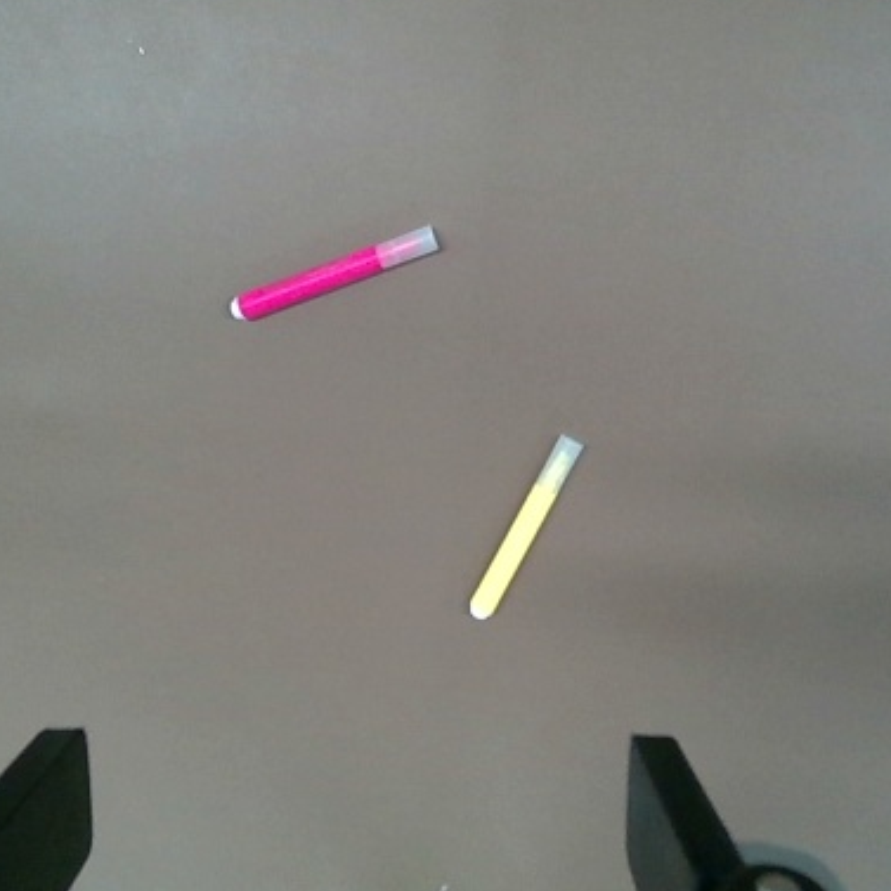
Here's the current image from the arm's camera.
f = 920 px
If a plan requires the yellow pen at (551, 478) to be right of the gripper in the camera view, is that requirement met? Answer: yes
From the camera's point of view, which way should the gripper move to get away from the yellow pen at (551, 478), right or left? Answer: left
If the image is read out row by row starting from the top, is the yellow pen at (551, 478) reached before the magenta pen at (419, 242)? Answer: no
